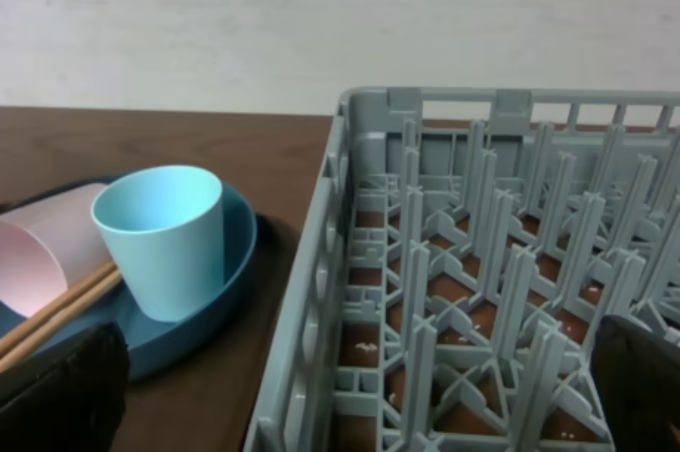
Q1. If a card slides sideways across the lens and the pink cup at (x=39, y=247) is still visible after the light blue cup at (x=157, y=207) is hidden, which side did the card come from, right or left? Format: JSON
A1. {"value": "right"}

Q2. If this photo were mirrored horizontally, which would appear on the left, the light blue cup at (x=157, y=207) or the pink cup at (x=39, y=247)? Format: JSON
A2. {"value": "the light blue cup"}

